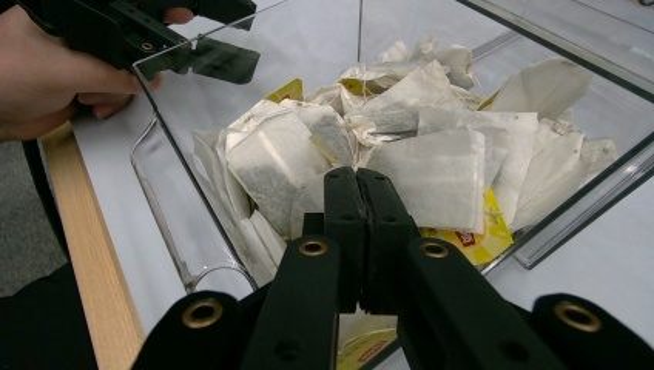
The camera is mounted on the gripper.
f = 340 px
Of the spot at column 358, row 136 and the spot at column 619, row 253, the spot at column 619, row 253 is lower.
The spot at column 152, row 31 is 7.9 centimeters above the table.
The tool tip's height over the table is 8.2 centimeters.
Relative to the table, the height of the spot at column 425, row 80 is 7.0 centimeters.
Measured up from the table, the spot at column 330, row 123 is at 6.2 centimeters.
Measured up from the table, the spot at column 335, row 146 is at 5.8 centimeters.
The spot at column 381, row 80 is 6.4 centimeters above the table.
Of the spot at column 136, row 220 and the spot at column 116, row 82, the spot at column 136, row 220 is lower.
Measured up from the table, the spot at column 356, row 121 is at 6.3 centimeters.
